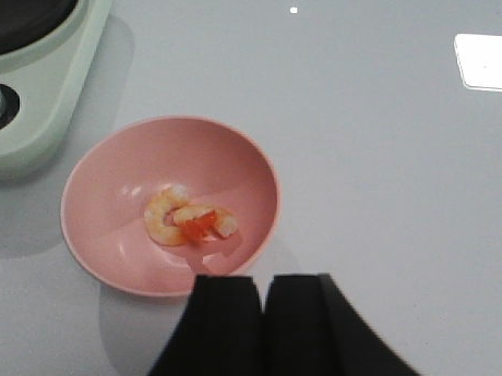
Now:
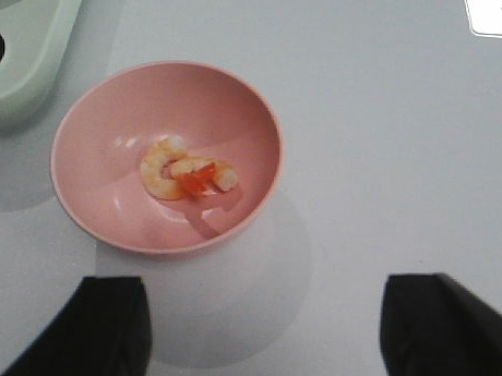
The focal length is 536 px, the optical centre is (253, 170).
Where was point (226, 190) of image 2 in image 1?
[226, 236]
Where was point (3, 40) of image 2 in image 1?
[19, 98]
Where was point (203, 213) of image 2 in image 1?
[204, 258]
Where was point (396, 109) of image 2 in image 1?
[388, 160]
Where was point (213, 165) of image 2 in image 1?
[213, 212]
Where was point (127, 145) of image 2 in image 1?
[132, 194]
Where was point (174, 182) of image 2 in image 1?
[176, 229]
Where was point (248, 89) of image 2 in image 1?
[247, 141]
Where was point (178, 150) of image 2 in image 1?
[180, 199]
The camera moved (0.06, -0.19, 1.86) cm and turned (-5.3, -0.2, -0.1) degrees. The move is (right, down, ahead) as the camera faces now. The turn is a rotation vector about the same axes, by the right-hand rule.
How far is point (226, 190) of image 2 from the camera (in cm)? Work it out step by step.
In image 1: (226, 236)
Lens distortion: small
Corrected for the turn = (226, 236) rotated by (5.3, 0.2, 0.1) degrees = (228, 186)
Parallax in y = 186 − 190 = -4 px, too small to triangulate
Estimated depth ≈ 34.3 cm
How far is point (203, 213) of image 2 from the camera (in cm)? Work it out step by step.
In image 1: (204, 258)
Lens distortion: small
Corrected for the turn = (204, 258) rotated by (5.3, 0.2, 0.1) degrees = (206, 208)
Parallax in y = 208 − 213 = -5 px, too small to triangulate
Estimated depth ≈ 34.7 cm
